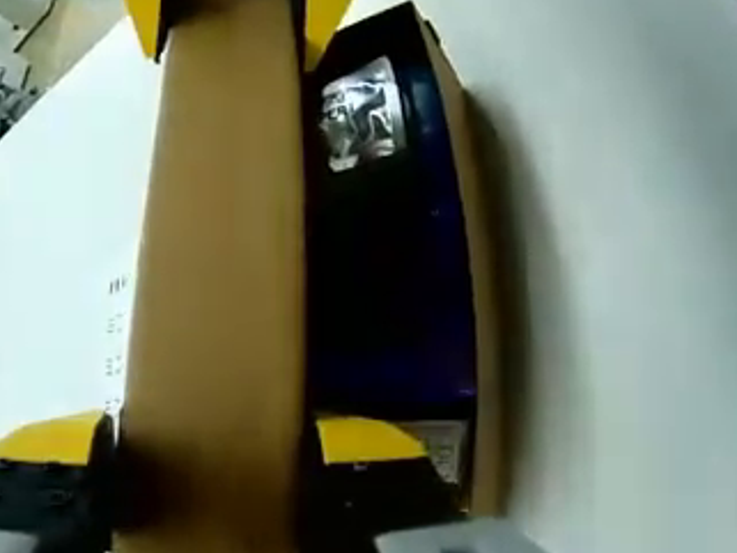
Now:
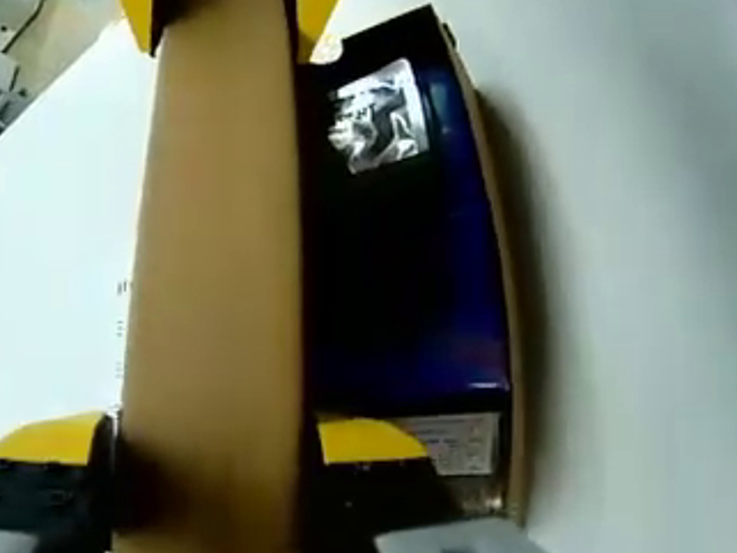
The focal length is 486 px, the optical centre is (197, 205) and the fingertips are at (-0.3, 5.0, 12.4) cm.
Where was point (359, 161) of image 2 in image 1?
[339, 160]
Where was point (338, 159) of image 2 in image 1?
[321, 158]
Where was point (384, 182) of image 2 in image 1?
[365, 180]
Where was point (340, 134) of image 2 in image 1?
[322, 132]
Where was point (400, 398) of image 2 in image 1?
[376, 402]
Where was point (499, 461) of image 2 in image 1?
[465, 470]
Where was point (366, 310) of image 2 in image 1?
[340, 310]
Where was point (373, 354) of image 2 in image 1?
[345, 354]
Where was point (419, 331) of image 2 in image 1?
[390, 332]
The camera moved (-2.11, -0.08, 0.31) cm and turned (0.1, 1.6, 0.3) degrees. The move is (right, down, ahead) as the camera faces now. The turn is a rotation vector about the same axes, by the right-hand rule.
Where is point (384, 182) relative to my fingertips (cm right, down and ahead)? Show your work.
Same point in image 1: (365, 180)
Lens distortion: too large to triangulate
Estimated depth: about 25.7 cm
Right of the camera: about 10.5 cm
Down from the camera: about -1.3 cm
Offset = (right, down, depth) - fingertips = (10.5, -1.3, 25.7) - (-0.3, 5.0, 12.4) = (10.8, -6.3, 13.3) cm
Between the fingers? no
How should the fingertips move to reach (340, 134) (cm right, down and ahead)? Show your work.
Same point in image 1: (322, 132)
Lens distortion: too large to triangulate
Estimated depth: about 28.7 cm
Right of the camera: about 8.8 cm
Down from the camera: about -4.4 cm
Offset = (right, down, depth) - fingertips = (8.8, -4.4, 28.7) - (-0.3, 5.0, 12.4) = (9.1, -9.4, 16.3) cm
Between the fingers? no
